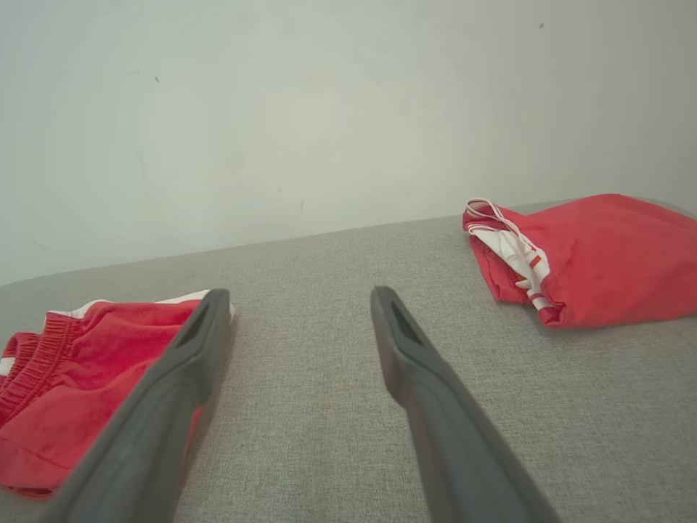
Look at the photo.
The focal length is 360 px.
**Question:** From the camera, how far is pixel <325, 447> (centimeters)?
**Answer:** About 20.0 centimeters from the camera.

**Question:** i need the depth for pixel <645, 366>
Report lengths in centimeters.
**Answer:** 22.2 centimeters or so.

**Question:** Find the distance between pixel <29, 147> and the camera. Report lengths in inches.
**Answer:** About 24.1 inches.

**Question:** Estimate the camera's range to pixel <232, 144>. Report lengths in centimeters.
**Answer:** It's about 61.1 centimeters away.

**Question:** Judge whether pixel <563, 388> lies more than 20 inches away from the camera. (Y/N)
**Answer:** N.

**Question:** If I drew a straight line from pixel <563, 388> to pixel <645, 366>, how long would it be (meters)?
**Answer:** Roughly 0.054 meters.

